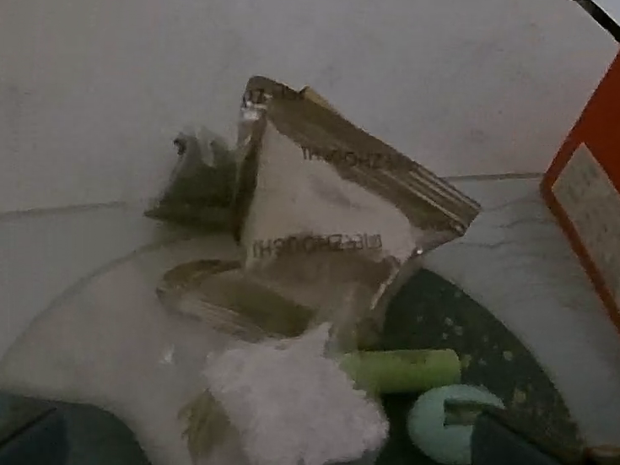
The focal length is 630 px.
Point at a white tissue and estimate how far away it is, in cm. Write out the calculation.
Position in the image: (294, 412)
Opposite edges: (264, 343), (329, 463)
Size in the image = sqrt((329 - 264)^2 + (463 - 343)^2) = 136 px
Physical size ≈ 4.4 cm
Depth = focal length * physical size / size in the image = 630 * 4.4 / 136 = 20.4 cm
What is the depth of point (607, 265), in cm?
28.7
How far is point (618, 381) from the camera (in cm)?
26.2
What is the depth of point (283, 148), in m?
0.218
